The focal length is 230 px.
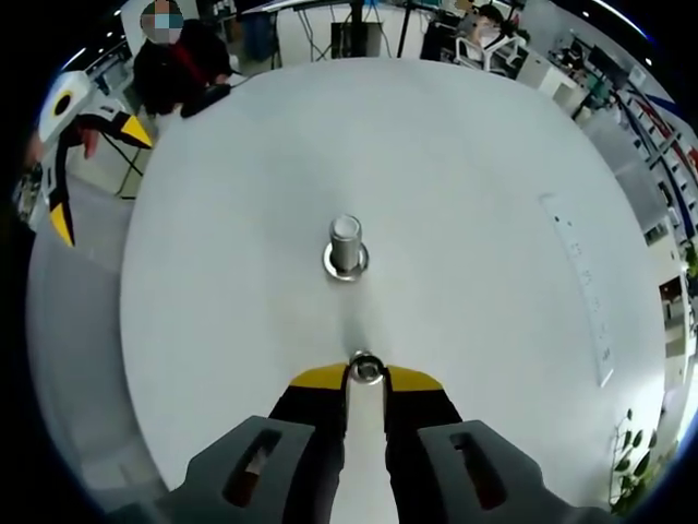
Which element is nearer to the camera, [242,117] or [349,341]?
[349,341]

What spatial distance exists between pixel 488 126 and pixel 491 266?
263mm

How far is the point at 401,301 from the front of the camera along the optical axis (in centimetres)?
18.5

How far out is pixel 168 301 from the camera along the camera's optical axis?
0.572ft

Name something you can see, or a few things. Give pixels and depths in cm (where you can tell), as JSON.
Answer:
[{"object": "small washer", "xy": [364, 368], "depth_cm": 12.1}, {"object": "white power strip", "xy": [590, 298]}, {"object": "large upright bolt", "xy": [348, 241], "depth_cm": 13.2}]

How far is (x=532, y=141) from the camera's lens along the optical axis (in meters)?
0.290

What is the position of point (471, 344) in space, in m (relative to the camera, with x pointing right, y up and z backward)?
(0.099, -0.066, -0.174)

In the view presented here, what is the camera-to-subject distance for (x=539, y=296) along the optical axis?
0.623ft

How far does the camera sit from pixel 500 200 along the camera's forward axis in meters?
0.228

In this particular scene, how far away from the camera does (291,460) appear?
0.042m

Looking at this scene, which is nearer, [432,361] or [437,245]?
[432,361]

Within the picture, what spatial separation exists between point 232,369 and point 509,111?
0.611 metres

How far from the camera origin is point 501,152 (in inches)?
10.31

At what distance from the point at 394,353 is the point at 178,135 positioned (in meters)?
0.457

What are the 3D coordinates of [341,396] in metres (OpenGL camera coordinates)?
(-0.005, -0.048, -0.076)

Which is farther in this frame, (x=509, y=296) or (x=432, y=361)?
(x=509, y=296)

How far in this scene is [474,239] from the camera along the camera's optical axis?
0.682 feet

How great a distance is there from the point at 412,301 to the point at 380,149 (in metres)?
0.177
